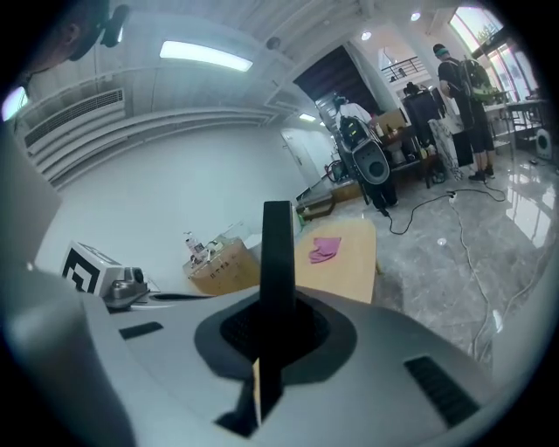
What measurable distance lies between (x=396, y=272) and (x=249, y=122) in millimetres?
3394

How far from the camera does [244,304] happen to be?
0.262ft

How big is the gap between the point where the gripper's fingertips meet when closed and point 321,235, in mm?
783

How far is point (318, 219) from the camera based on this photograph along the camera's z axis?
2.294m

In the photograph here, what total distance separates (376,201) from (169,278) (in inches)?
107.59

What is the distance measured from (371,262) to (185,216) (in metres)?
1.944

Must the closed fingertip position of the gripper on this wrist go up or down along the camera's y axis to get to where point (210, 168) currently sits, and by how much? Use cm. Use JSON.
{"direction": "up", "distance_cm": 89.0}

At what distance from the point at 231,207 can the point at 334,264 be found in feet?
5.986

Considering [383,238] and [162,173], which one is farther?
[162,173]

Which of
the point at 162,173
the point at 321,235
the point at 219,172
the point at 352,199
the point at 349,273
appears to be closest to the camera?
the point at 349,273

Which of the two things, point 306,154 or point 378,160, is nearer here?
point 378,160

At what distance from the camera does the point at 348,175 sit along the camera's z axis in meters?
2.755

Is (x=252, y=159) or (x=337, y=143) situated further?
(x=252, y=159)

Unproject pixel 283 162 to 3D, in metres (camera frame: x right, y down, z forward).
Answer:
(0.101, -1.472, 3.178)

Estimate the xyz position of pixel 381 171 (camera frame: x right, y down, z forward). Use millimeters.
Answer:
(1062, -515, 1128)

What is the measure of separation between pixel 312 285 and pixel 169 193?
6.342 feet

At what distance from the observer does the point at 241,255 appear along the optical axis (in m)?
1.161

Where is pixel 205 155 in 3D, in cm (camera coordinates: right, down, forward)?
(-119.4, -105.4, 184.7)

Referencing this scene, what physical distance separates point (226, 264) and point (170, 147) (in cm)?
190.3

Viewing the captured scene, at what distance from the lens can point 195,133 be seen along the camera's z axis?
1757 mm

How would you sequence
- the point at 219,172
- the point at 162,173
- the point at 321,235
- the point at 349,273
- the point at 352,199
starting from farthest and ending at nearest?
the point at 352,199 → the point at 219,172 → the point at 162,173 → the point at 321,235 → the point at 349,273

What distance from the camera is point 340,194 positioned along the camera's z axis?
2375 millimetres

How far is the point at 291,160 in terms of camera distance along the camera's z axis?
3.451 meters

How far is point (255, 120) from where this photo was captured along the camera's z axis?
2597 mm

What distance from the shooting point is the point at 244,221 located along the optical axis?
212.0 centimetres

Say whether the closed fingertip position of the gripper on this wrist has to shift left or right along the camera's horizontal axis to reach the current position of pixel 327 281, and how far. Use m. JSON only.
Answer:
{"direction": "right", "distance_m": 0.201}

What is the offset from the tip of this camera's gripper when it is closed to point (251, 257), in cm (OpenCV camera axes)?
(-25.8, 29.9, 112.7)
